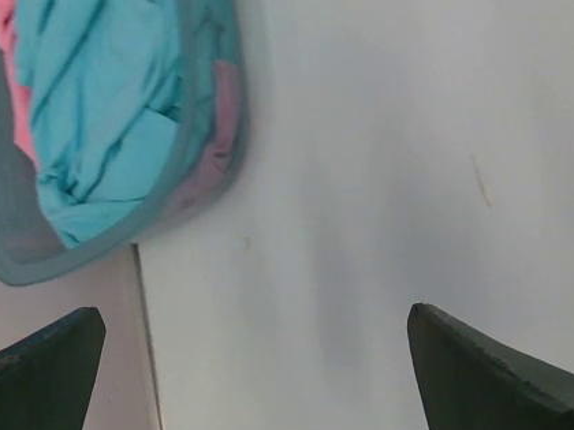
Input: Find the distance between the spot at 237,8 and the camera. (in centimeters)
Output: 34.0
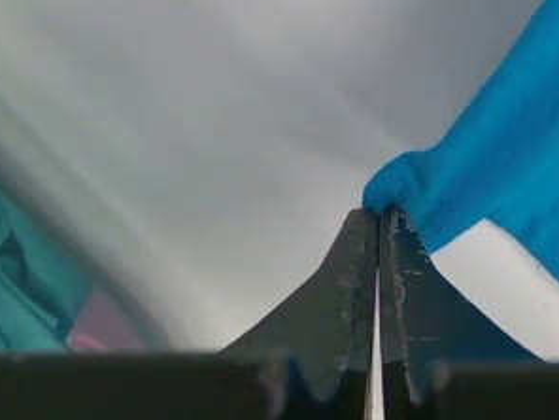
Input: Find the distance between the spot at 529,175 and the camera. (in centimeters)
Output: 18.5
